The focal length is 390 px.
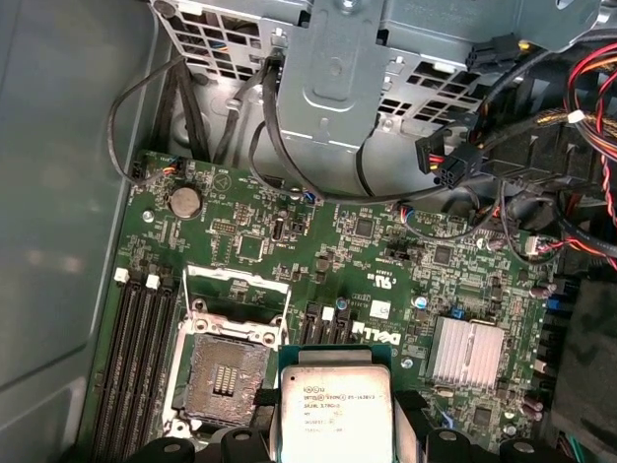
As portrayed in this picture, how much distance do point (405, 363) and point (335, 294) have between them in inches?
2.69

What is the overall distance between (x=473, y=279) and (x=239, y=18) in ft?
0.723

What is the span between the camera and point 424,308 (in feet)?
0.885

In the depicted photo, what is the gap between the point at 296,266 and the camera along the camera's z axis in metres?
0.268

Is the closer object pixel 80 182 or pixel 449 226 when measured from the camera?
pixel 80 182

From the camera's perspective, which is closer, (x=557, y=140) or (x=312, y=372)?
(x=312, y=372)

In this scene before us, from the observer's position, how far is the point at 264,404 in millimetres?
137

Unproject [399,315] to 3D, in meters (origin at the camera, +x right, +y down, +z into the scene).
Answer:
(0.063, 0.059, 0.270)

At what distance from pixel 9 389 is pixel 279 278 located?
6.13 inches

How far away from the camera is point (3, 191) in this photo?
153mm

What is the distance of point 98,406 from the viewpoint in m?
0.258

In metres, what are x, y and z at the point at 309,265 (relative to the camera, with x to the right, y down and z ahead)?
(0.001, 0.024, 0.268)

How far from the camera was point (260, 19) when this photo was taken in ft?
0.626

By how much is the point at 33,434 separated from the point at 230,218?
0.557ft

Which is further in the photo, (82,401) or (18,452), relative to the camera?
(82,401)

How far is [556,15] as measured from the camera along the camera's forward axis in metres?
0.162

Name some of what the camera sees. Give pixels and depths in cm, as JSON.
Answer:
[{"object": "cpu cover", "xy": [239, 272], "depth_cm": 26.6}]

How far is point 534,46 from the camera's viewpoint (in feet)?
0.601
